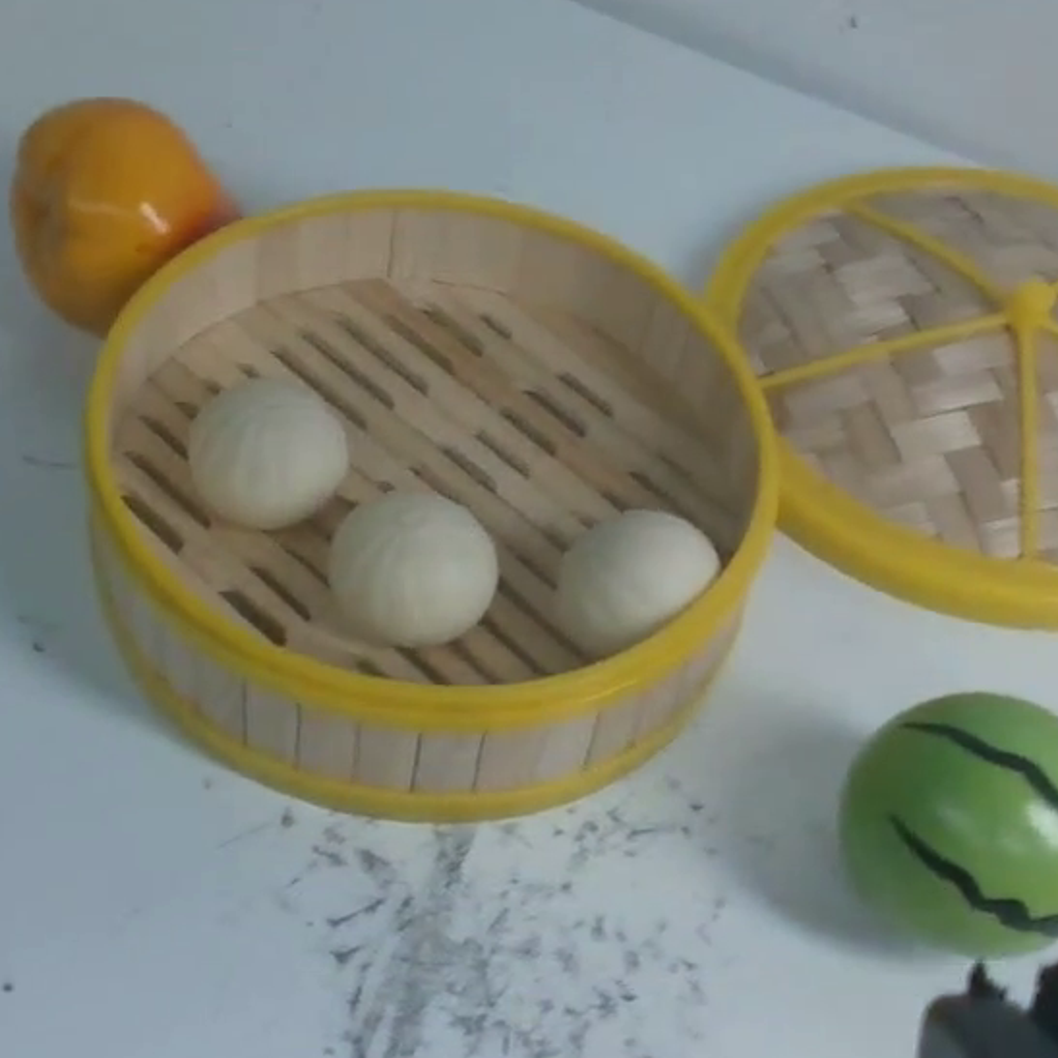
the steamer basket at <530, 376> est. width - 0.209 metres
